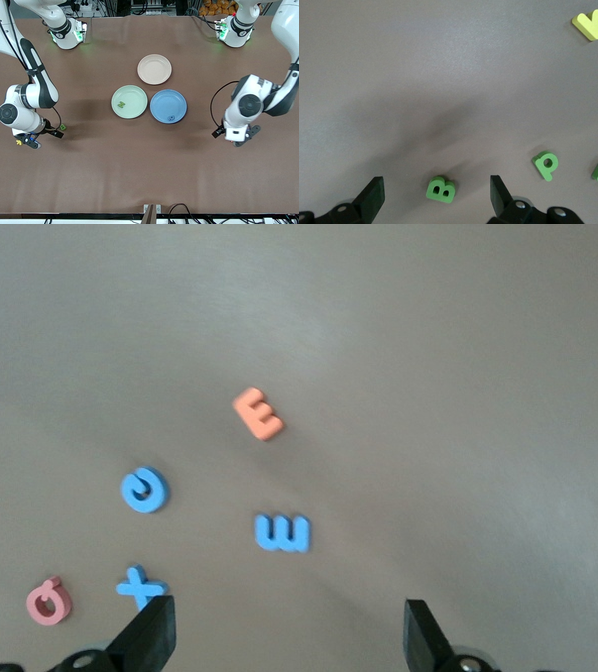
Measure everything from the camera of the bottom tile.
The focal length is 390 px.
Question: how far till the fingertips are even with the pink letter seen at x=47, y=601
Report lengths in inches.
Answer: That'd be 5.6 in.

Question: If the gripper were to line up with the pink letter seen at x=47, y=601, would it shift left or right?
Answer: It's left for the pink letter seen at x=47, y=601.

